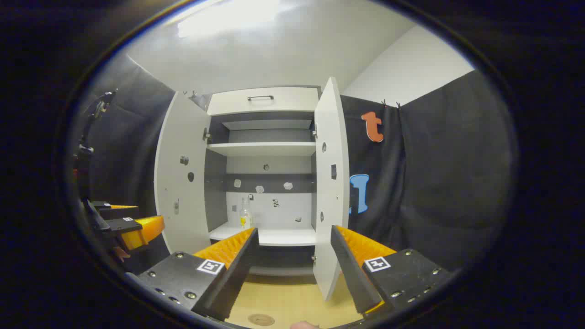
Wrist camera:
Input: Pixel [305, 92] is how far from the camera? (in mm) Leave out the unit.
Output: 609
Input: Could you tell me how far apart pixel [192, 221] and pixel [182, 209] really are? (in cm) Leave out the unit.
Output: 9
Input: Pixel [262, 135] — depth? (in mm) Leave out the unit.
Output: 845
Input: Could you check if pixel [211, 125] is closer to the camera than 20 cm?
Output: No
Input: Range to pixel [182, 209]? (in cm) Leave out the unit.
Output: 37
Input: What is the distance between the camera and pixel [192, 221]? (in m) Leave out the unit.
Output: 0.42
